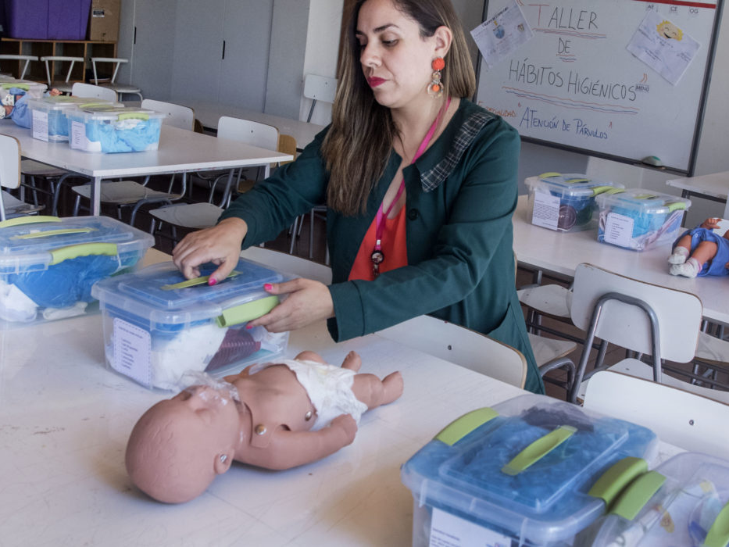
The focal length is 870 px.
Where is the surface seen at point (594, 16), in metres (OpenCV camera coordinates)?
(1.57, -1.76, 5.82)

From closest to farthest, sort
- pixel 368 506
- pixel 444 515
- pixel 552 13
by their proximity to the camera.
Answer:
pixel 444 515 < pixel 368 506 < pixel 552 13

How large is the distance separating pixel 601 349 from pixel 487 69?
13.9 feet

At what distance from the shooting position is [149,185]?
7031mm

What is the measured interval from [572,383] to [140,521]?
6.07 ft

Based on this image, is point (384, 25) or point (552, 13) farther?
point (552, 13)

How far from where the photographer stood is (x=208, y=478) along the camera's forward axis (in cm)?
106

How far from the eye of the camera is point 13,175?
11.4 feet

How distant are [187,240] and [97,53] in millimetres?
7233

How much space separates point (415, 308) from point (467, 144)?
0.37 meters

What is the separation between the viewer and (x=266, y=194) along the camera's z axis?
191 cm

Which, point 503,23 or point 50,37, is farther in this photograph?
point 50,37

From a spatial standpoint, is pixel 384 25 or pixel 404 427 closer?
pixel 404 427

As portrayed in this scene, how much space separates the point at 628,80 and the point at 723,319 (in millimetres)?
3709

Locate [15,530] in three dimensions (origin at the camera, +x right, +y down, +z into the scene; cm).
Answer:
(-39, 29, 102)

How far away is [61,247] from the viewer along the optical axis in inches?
64.2

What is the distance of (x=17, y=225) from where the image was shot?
5.61 ft

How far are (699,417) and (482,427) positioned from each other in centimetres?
62

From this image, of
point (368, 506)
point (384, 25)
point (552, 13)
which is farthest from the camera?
point (552, 13)

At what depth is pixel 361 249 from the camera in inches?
73.2

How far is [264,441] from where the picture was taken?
112 centimetres

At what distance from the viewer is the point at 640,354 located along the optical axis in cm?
331

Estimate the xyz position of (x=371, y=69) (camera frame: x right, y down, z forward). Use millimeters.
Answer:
(15, -392, 1667)
